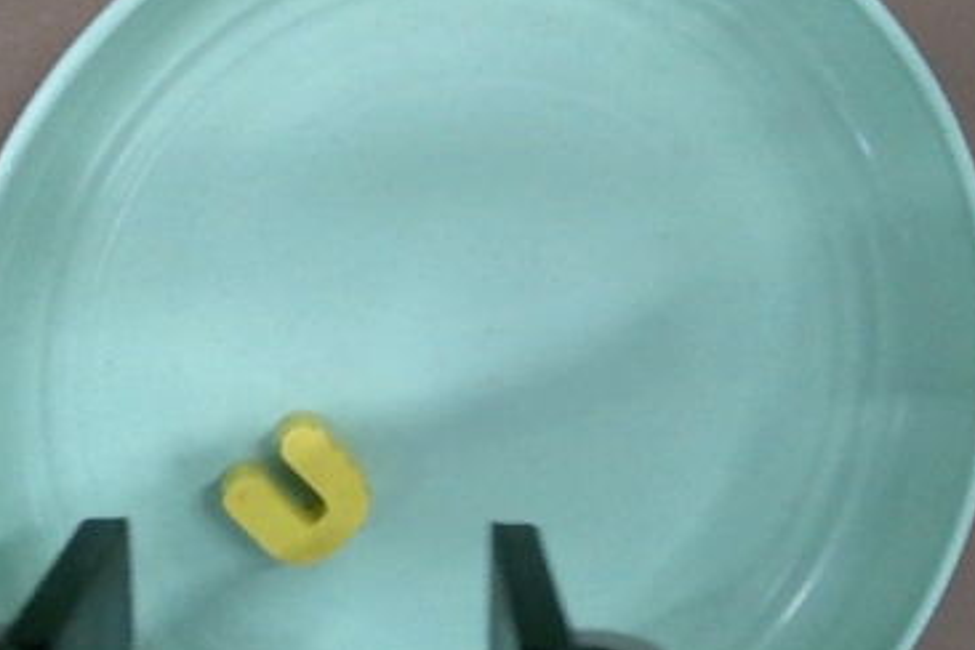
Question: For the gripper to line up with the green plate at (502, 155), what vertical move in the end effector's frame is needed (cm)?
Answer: 6.4 up

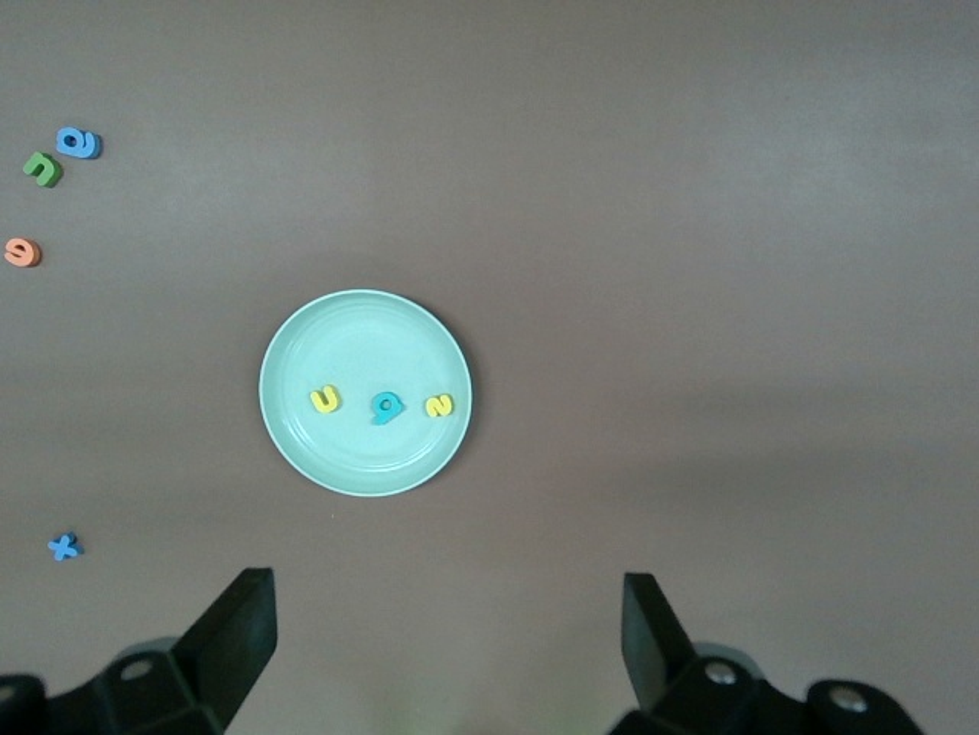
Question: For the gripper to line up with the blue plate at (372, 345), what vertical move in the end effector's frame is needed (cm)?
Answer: 3.6 up

